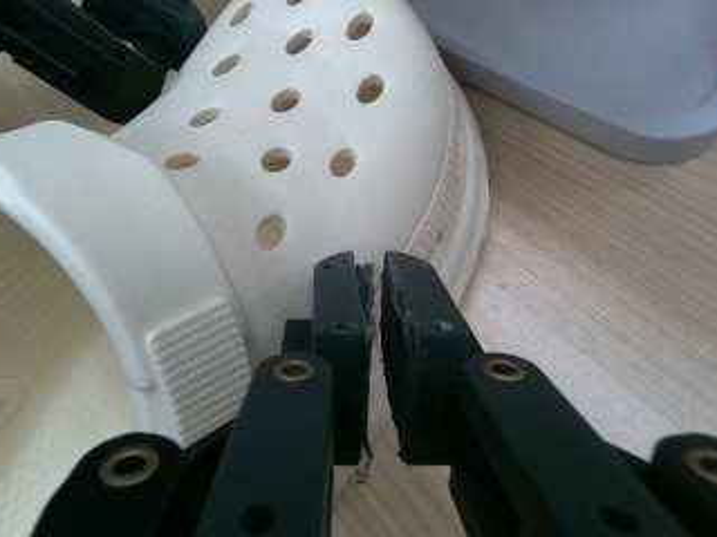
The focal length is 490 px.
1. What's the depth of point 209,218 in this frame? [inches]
about 3.5in
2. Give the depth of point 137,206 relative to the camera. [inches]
about 3.4in
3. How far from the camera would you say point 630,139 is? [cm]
about 16.3cm
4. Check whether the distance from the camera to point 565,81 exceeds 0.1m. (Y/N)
Y
